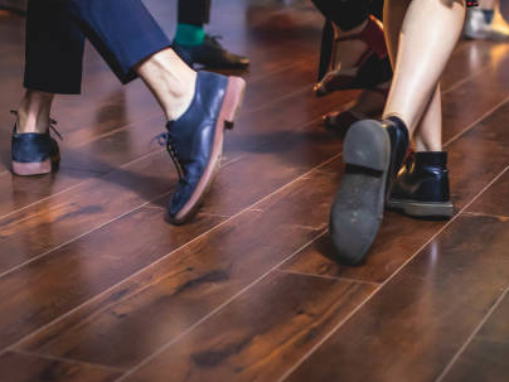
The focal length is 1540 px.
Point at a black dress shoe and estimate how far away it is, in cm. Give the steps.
Location: (200, 140)
Opposite edges: (175, 222), (221, 75)
Size in the image = √((221 − 175)² + (222 − 75)²) = 154 px
True size ≈ 27.2 cm
Distance from the camera = focal length × true size / size in the image = 1540 × 27.2 / 154 = 272.0 cm
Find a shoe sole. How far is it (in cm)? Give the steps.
Location: (217, 148)
Opposite edges: (182, 223), (241, 78)
Size in the image = √((241 − 182)² + (223 − 78)²) = 157 px
True size ≈ 27.7 cm
Distance from the camera = focal length × true size / size in the image = 1540 × 27.7 / 157 = 271.7 cm
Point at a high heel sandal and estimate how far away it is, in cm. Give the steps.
Location: (362, 66)
Opposite edges: (316, 95), (383, 37)
Size in the image = √((383 − 316)² + (95 − 37)²) = 89 px
True size ≈ 19.9 cm
Distance from the camera = focal length × true size / size in the image = 1540 × 19.9 / 89 = 344.3 cm
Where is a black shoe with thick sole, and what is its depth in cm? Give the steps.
Location: (366, 184)
Opposite edges: (344, 261), (383, 120)
Size in the image = √((383 − 344)² + (261 − 120)²) = 146 px
True size ≈ 23.9 cm
Distance from the camera = focal length × true size / size in the image = 1540 × 23.9 / 146 = 252.1 cm
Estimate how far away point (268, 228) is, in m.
2.706
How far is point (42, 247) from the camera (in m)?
2.599
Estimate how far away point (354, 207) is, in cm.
251.8
